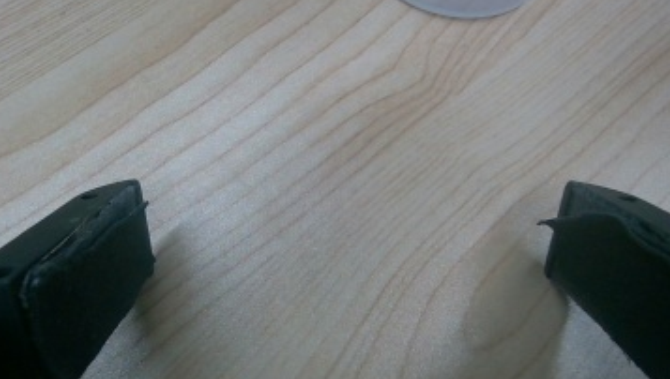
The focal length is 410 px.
Estimate depth: the point at (391, 79). [centimeters] Round it.
12 centimetres
Depth comparison between the point at (77, 205) and the point at (387, 79): which is farther?
the point at (387, 79)
If I'm looking through this camera, how far away is the point at (194, 348) in centimeters? Round it.
9 centimetres
Give me the range from the camera to the point at (509, 147). [centimeters] Round it.
11 centimetres
How far is the point at (269, 342) from me, looking through this camera in centimeters? Round it.
9 centimetres
What's the camera's distance to the point at (40, 132) in centimeters? Round it.
11 centimetres
